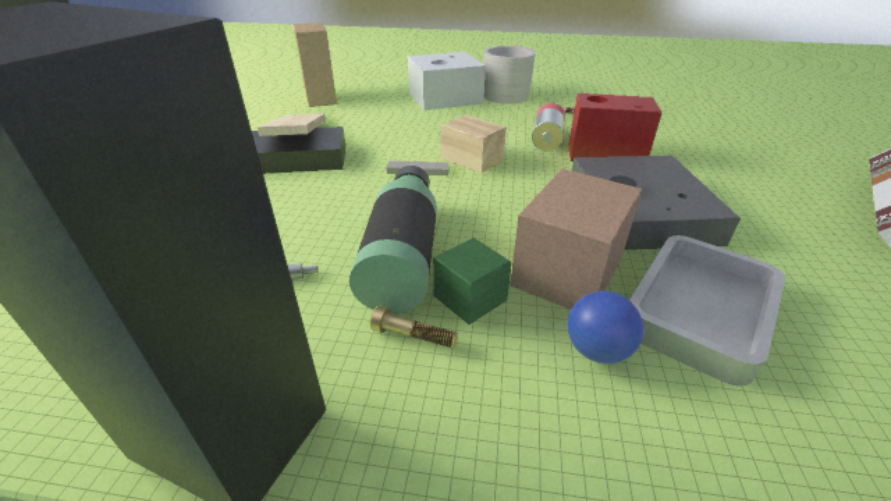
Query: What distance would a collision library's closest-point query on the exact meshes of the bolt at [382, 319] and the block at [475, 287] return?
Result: 1.6 cm
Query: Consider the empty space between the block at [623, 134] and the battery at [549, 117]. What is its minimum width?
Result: 0.7 cm
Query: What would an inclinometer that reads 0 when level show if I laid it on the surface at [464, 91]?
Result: 90°
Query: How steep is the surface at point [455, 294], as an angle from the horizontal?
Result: 90°
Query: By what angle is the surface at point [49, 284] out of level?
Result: 90°
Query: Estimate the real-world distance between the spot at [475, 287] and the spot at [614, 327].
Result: 7.8 cm
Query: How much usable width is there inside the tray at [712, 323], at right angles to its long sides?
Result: 6.1 cm
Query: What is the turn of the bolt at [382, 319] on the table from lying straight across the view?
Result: 21°
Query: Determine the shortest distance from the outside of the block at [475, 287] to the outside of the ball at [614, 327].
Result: 4.3 cm
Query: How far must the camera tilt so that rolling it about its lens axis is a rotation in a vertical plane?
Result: 37°
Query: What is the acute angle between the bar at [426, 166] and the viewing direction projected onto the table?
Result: 86°
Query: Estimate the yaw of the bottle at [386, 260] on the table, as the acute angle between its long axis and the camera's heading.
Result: 3°
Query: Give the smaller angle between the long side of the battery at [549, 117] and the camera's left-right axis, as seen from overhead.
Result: 76°
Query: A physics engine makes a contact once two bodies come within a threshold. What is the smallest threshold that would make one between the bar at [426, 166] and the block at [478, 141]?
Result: 1.2 cm
